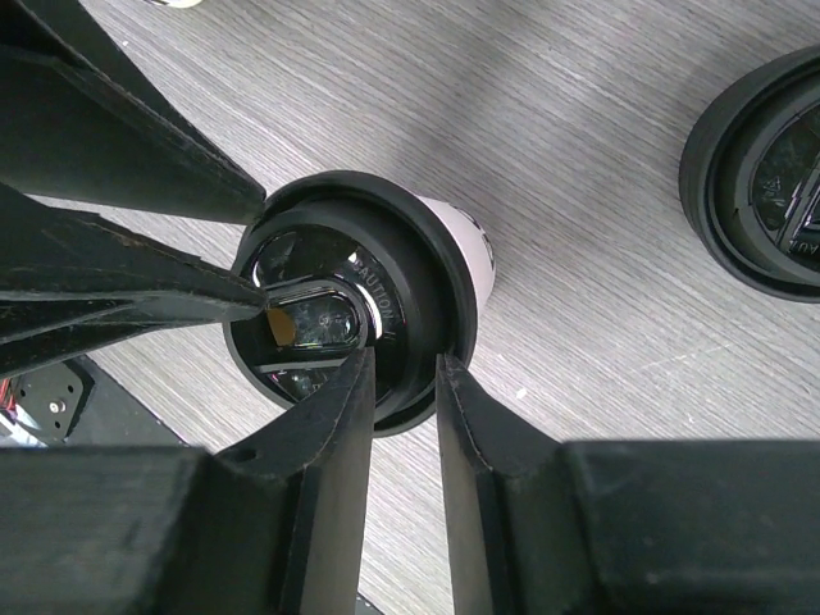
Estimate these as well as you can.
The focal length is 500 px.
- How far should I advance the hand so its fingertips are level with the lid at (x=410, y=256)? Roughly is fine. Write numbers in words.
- two centimetres
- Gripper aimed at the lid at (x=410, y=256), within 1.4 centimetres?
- no
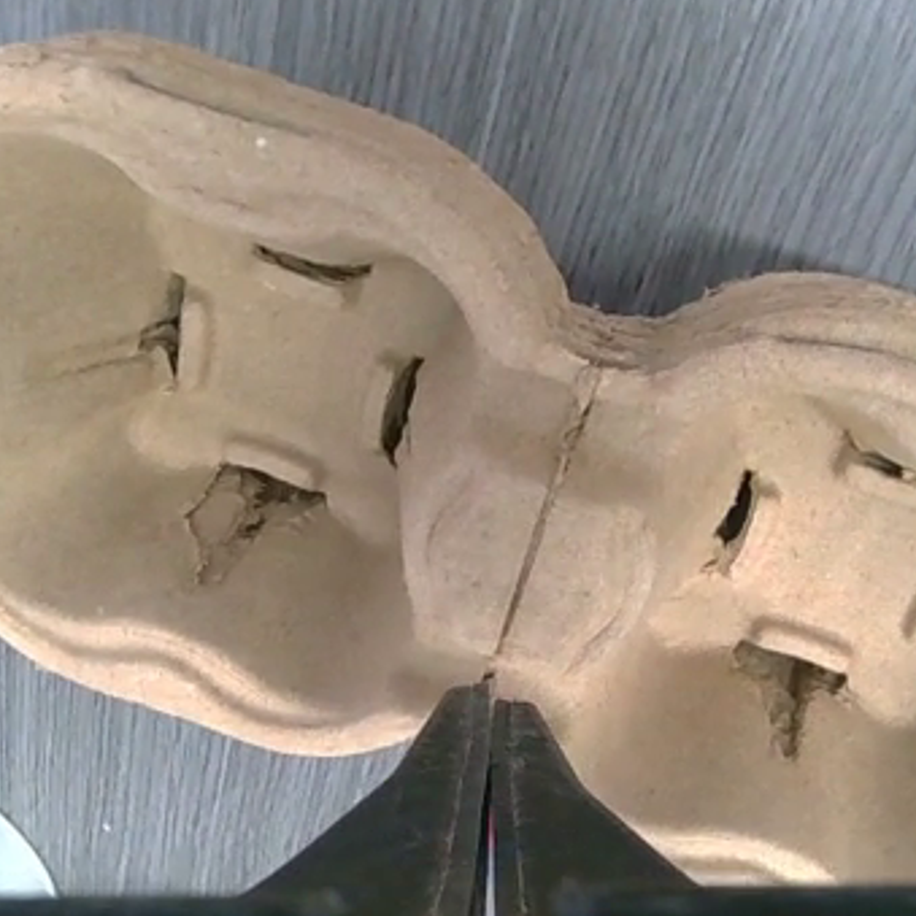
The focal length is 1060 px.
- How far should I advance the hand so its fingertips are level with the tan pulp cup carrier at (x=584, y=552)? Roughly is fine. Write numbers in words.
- two centimetres
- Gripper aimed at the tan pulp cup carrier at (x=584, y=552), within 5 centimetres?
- yes
